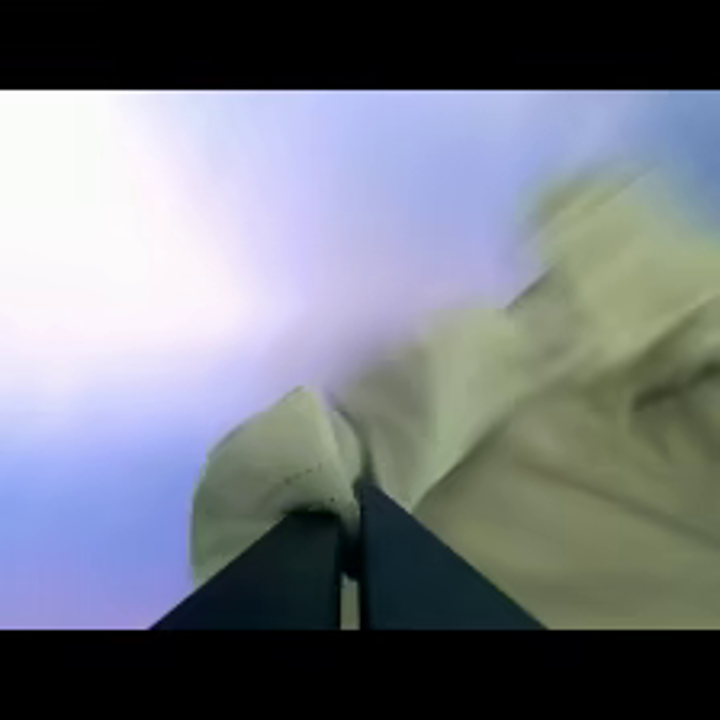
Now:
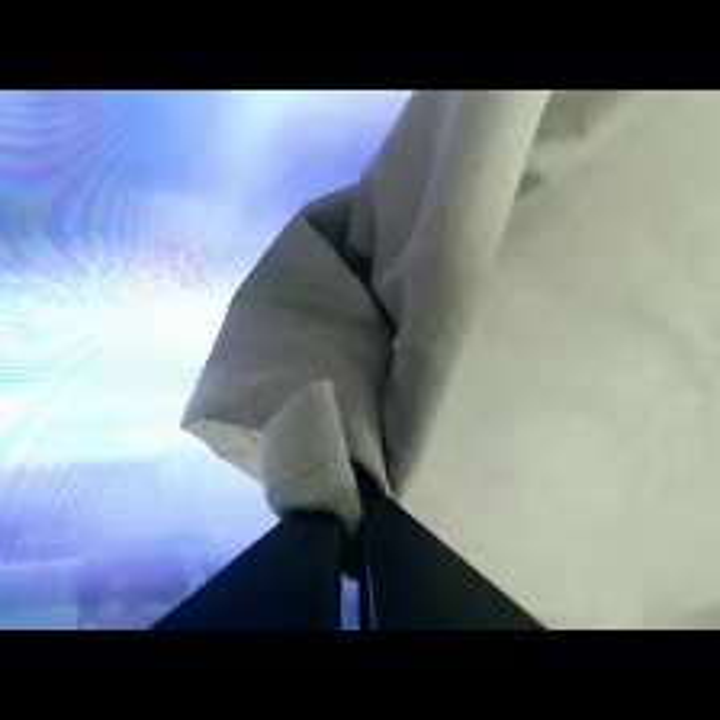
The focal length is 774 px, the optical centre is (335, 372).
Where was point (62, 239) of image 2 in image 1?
out of view
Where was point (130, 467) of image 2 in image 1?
[41, 505]
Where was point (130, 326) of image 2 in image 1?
[37, 390]
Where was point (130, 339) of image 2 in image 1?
[37, 399]
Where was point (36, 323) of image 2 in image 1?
out of view
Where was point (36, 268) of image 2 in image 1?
out of view
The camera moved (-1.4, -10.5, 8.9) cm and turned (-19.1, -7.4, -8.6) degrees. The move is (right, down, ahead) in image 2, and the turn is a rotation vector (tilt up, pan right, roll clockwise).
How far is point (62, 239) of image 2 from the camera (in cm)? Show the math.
In image 1: out of view, so can't triangulate
Depth by eye ≈ 21.7 cm
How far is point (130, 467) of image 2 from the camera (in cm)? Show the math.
In image 1: (41, 505)
Lens distortion: small
With the camera's turn undone = (41, 505) rotated by (19.1, 7.4, 8.6) degrees = (153, 208)
Parallax in y = 208 - 467 = -259 px
Pixels from centre = 208 - 372 = -164 px
Depth = (focal length · move down - pixels from centre · move ahead) / parallax = (774 · (-10.5) - (-164) · 8.9) / (-259) = (-8127 - (-1459.6)) / (-259) = -6667.4 / (-259) = 25.7 cm
